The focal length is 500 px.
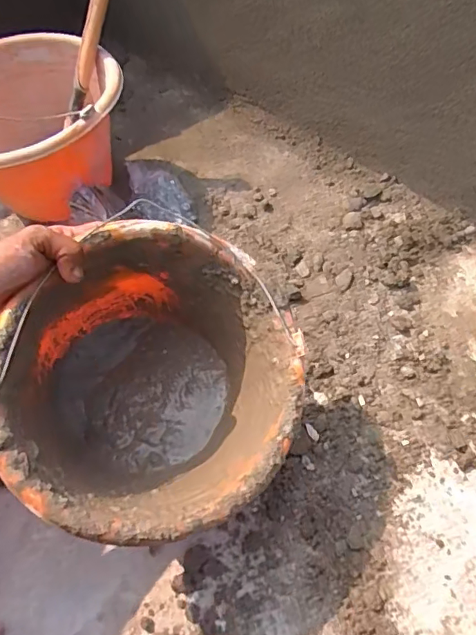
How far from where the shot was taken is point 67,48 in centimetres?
68.9

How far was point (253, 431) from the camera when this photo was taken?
461 millimetres

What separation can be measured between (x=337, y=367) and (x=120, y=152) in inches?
20.30

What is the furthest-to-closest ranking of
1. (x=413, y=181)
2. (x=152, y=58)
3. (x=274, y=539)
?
(x=152, y=58) > (x=413, y=181) > (x=274, y=539)

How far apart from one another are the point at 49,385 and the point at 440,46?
556mm

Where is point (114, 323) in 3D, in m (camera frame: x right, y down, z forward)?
(-0.135, 0.004, 0.564)

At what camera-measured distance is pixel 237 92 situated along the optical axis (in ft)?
2.677

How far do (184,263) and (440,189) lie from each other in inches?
16.71

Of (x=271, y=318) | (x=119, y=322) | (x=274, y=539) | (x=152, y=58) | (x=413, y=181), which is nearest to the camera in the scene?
(x=271, y=318)

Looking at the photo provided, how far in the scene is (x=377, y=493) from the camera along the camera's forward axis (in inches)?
20.81

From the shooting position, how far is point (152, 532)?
0.377 meters

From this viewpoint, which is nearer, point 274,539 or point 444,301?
point 274,539

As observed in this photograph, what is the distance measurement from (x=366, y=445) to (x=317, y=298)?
19.2 centimetres

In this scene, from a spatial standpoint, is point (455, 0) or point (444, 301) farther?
point (444, 301)

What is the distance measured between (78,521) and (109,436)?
0.159 meters

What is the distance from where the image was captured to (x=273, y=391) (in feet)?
1.521

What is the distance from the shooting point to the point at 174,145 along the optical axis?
80.5 centimetres

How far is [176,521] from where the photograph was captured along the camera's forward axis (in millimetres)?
388

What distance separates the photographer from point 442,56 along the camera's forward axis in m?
0.547

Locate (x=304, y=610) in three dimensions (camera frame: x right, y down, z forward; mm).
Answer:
(62, 263, 480)

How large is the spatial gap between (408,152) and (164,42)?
1.502ft

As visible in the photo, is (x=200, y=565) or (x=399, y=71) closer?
(x=200, y=565)

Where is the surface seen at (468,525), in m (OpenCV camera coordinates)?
(0.230, 0.204, 0.512)
